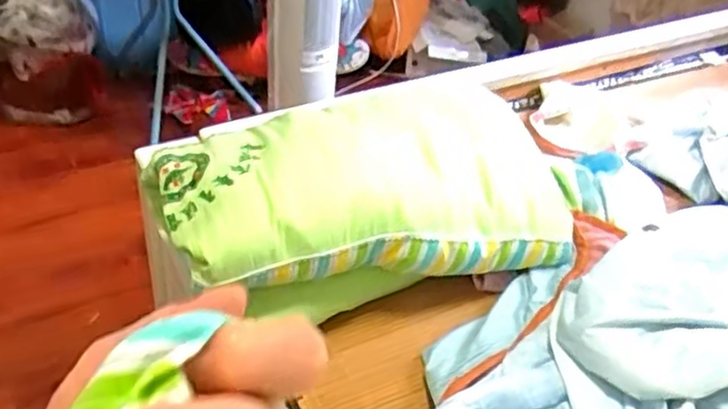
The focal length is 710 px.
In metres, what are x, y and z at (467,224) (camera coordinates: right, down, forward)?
(0.126, 0.025, 0.863)

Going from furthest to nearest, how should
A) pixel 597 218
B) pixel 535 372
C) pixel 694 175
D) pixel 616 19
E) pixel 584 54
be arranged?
1. pixel 616 19
2. pixel 584 54
3. pixel 694 175
4. pixel 597 218
5. pixel 535 372

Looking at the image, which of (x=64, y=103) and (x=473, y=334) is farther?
(x=64, y=103)

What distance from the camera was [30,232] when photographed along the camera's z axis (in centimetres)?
151.3

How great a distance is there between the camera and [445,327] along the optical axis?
2.924ft

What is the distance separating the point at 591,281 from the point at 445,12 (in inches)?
53.91

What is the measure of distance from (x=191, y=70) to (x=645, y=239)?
1.306 m

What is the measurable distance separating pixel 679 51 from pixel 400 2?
27.60 inches

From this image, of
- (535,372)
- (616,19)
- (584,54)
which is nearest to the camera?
(535,372)

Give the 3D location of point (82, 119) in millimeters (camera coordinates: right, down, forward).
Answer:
(-697, -211, 1749)

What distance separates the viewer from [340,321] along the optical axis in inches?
34.49

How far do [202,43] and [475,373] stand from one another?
1206mm

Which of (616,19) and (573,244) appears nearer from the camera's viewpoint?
(573,244)

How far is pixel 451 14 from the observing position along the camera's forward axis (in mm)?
2050

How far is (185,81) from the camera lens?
6.203ft

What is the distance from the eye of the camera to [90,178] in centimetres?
158.5

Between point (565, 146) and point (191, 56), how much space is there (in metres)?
1.005

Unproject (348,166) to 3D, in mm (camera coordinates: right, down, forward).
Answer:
(-19, -46, 859)

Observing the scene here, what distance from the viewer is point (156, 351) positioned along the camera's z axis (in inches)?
7.13

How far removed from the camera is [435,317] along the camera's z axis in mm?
900

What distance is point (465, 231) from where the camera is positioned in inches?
33.77

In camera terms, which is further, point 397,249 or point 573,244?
point 573,244

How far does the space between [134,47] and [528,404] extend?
1337 millimetres
